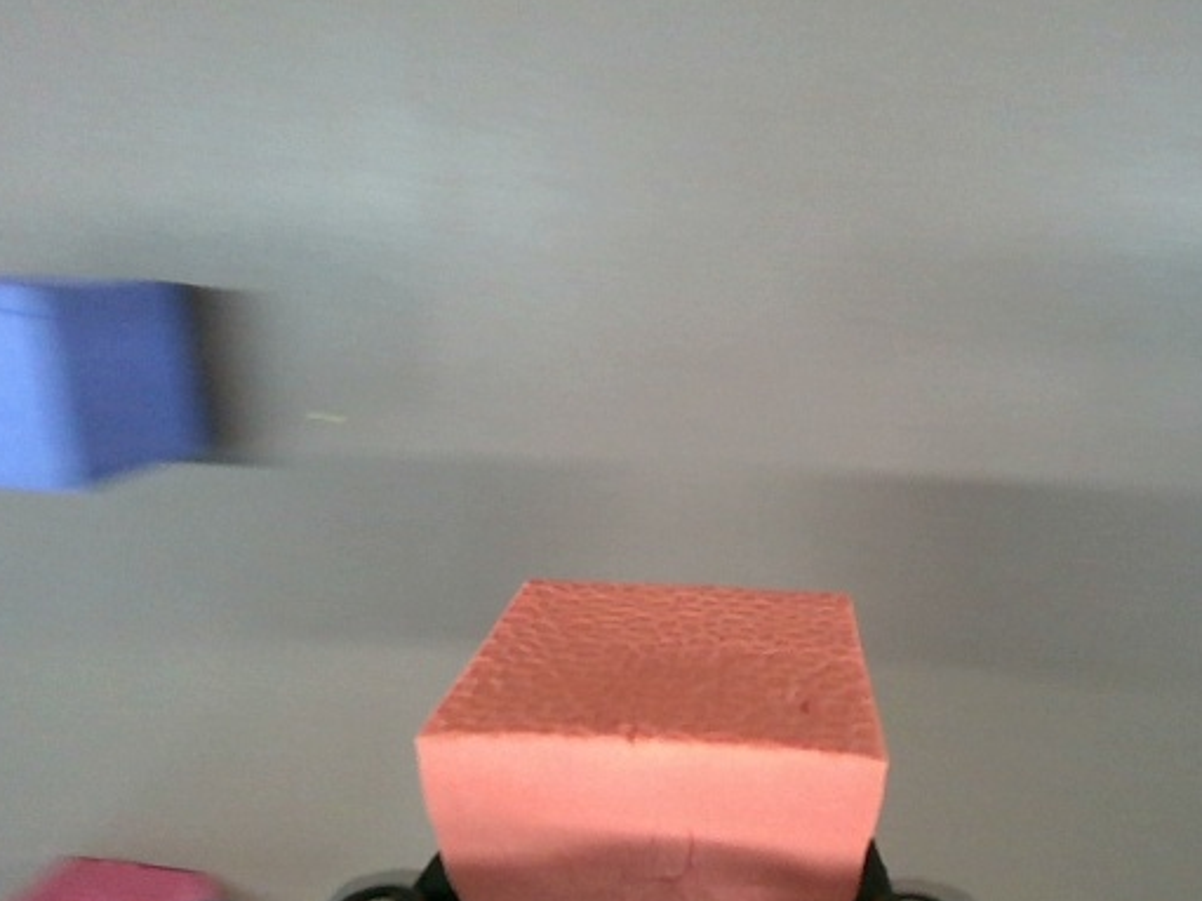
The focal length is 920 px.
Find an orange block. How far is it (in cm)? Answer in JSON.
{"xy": [655, 761], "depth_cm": 11.2}
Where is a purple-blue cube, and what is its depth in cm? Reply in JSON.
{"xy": [85, 379], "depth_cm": 26.9}
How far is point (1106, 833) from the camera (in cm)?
33.2
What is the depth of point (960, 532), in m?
0.304
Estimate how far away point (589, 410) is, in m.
0.302
